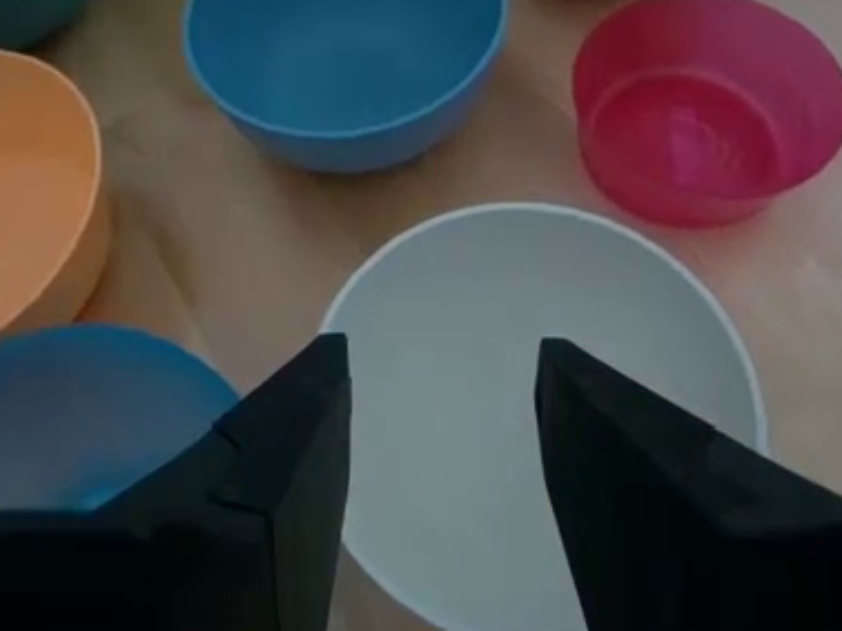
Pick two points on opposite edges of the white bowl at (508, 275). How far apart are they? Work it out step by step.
Physical size ≈ 14.9 cm
Edge pixels: (363, 566), (665, 253)
Size in pixels = sqrt((665 - 363)^2 + (566 - 253)^2) = 435 px
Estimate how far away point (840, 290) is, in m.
0.32
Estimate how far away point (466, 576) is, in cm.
24.7
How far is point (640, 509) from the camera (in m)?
0.07
